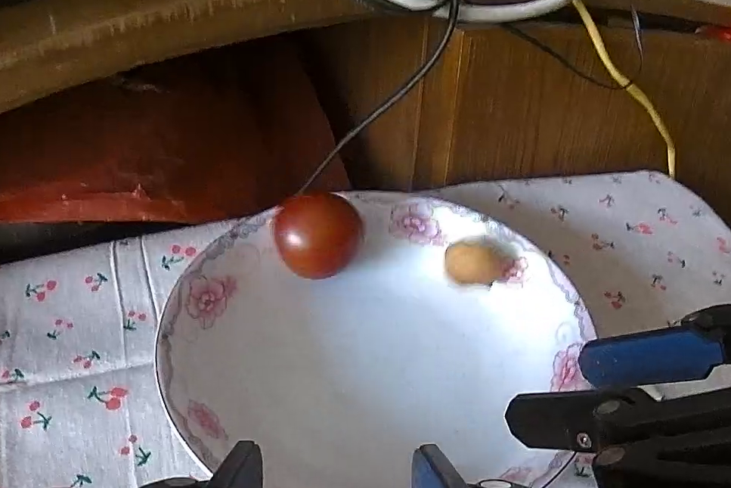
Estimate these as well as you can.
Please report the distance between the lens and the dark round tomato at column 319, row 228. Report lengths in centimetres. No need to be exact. 25 centimetres.
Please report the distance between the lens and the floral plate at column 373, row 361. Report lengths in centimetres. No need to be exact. 25 centimetres.
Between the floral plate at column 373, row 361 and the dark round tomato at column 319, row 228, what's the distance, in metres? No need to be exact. 0.06 metres.
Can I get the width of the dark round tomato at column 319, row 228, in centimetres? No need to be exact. 4 centimetres.
